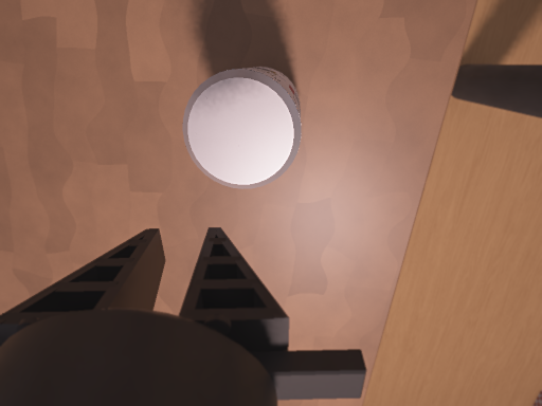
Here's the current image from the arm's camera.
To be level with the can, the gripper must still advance 3.7 inches.
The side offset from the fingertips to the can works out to 0.6 inches to the right.
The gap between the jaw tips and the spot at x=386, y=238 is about 10.5 inches.
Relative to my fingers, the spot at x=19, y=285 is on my left.
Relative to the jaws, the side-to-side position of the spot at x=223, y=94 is 0.2 inches to the right.
